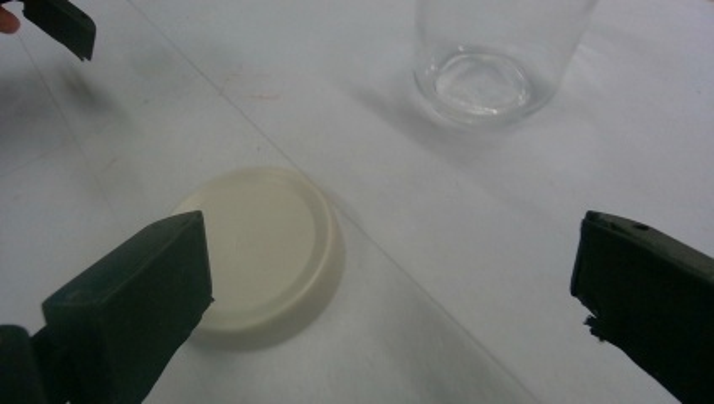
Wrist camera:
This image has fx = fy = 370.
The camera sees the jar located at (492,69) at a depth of 23.9 centimetres.
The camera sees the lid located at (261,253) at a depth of 15.5 centimetres.
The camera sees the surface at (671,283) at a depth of 6.6 centimetres.
